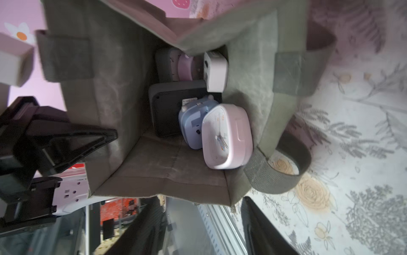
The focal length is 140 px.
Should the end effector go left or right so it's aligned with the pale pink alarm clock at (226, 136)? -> right
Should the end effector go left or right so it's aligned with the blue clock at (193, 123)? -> left
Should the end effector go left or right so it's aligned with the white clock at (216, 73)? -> right
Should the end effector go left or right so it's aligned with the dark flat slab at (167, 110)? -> left
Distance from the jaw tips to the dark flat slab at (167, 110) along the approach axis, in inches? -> 7.7 in
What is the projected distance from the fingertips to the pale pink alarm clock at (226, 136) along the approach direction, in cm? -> 10.1 cm
